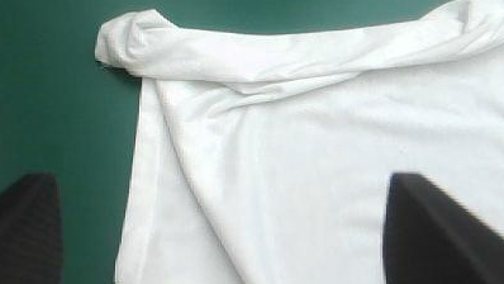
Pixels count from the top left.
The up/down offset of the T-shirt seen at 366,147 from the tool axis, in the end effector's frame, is 18 centimetres down.
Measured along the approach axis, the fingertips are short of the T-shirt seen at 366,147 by 34 centimetres.
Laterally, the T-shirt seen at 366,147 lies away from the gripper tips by 12 centimetres to the right.
